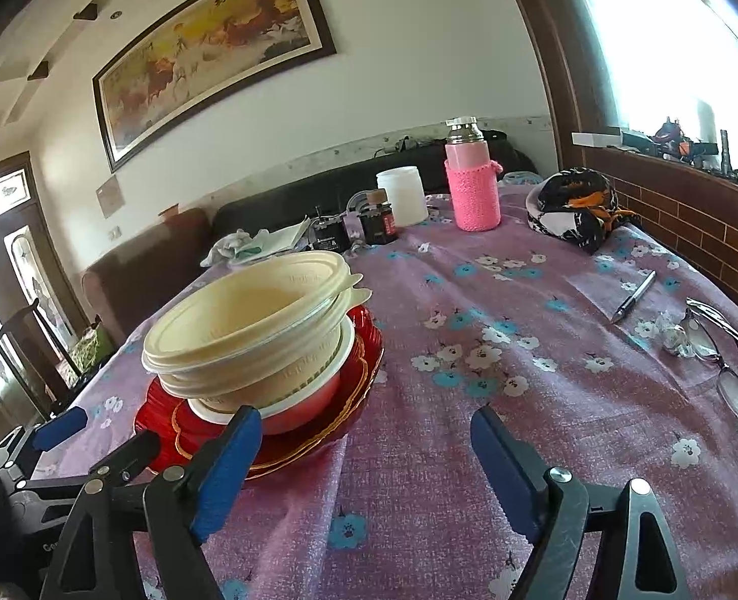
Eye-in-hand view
With pixel [199, 462] set to zero depth, pixel [587, 394] sits at 0.091 meters.
The camera's distance to pixel [523, 95] is greater than its distance to pixel [357, 230] by 0.840 meters.
The depth of pixel [606, 349] is 0.190 meters.
In this image, the depth of pixel [325, 146] is roughly 1.690 meters.
From the lens, pixel [154, 130] is about 1.587 meters away.
